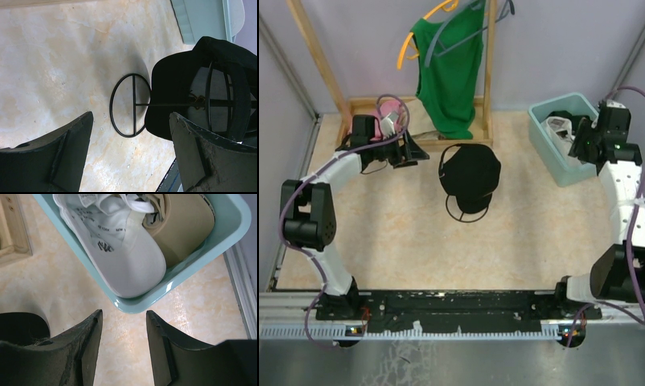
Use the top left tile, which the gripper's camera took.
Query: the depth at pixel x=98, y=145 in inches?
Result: I'd say 11.4 inches.
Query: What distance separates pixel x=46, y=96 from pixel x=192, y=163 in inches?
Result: About 7.9 inches apart.
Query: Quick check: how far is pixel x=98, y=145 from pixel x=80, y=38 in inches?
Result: Roughly 7.4 inches in a straight line.
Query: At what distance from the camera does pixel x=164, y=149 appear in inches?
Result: Close to 18.8 inches.
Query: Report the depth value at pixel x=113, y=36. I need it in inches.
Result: Its depth is about 11.8 inches.
